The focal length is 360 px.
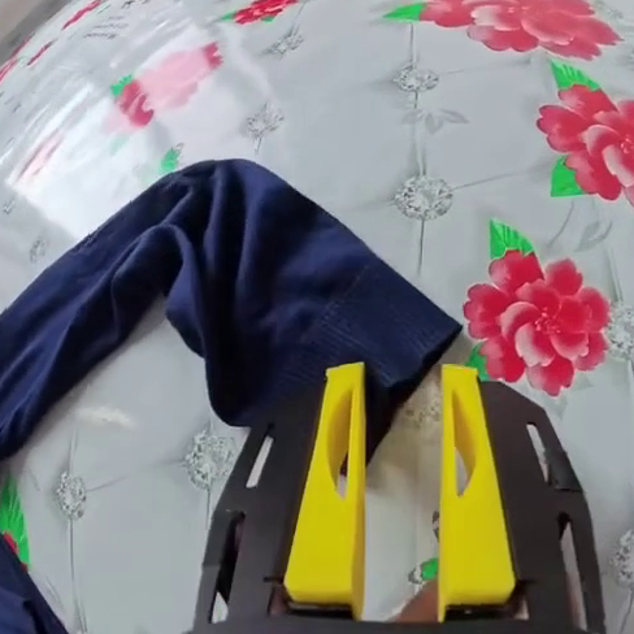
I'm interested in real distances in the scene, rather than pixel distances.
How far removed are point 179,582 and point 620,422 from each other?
25.9 cm

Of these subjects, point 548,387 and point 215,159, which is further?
point 215,159

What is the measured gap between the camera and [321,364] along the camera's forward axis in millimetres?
185

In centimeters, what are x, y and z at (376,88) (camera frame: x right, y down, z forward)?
(3.9, -17.8, 25.5)

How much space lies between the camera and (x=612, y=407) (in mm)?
141

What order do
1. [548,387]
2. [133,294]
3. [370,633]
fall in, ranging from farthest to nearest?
[133,294] → [548,387] → [370,633]

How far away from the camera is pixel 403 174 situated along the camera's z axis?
21.9 centimetres

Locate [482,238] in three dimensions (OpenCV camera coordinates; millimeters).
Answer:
(92, -47, 191)

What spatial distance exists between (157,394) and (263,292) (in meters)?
0.087

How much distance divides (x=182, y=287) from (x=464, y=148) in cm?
19.5

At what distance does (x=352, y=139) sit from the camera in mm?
240

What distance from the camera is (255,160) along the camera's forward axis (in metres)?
0.255

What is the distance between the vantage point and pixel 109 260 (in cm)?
25.2

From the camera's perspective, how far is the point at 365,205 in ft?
0.713

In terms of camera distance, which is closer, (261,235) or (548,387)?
(548,387)

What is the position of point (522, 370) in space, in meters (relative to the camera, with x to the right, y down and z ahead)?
(0.103, 0.025, 0.161)

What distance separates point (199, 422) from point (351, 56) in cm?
30.9

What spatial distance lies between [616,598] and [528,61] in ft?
1.269

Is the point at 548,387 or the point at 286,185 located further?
the point at 286,185

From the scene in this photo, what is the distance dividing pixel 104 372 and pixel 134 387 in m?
0.032

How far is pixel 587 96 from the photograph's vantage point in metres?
0.210

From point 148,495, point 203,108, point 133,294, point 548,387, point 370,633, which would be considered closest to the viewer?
point 370,633

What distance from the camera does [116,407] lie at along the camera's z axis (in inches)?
8.38
